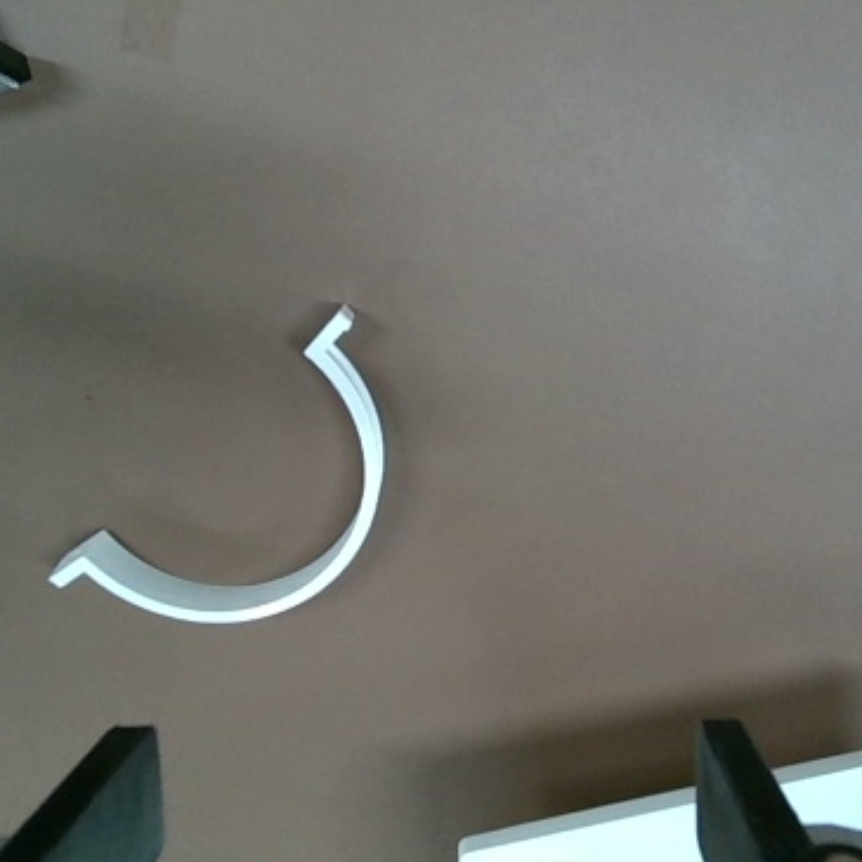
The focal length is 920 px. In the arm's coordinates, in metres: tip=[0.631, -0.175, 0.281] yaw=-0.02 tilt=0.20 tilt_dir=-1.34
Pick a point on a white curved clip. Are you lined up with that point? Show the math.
White curved clip: pixel (119, 570)
Where the gripper would land: (439, 362)
Offset right in the image ≈ -0.159 m
Offset up in the image ≈ -0.094 m
Image right, in the arm's axes = (cos(yaw), sin(yaw)) = (cos(-0.02), sin(-0.02)) = (1.000, -0.020)
Image up, in the arm's axes = (-sin(yaw), cos(yaw)) = (0.020, 1.000)
Move = offset right * image right + offset up * image up = -0.159 * (1.000, -0.020) + (-0.094) * (0.020, 1.000) = (-0.161, -0.091) m
New position = tip + move = (0.631, -0.175) + (-0.161, -0.091) = (0.470, -0.266) m
Length of the move = sqrt((-0.161)^2 + (-0.091)^2) = 0.185 m
Lined up (within 0.02 m)? 0.185 >= 0.02, so no
